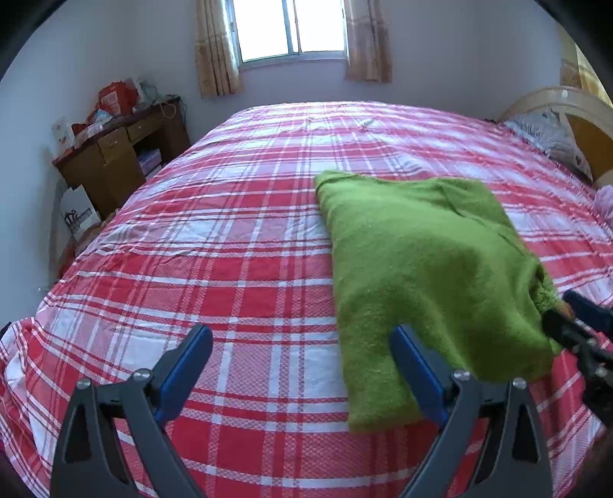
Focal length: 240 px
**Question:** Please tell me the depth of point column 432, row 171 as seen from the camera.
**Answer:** 13.8 in

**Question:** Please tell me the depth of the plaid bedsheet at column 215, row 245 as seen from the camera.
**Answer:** 10.2 in

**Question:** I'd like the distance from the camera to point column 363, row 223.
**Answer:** 7.4 in

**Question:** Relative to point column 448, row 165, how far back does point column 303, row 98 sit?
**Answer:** 50.6 in

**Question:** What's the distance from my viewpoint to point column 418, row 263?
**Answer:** 5.6 in

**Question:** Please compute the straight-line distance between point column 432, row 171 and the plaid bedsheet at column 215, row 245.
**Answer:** 14.8 in

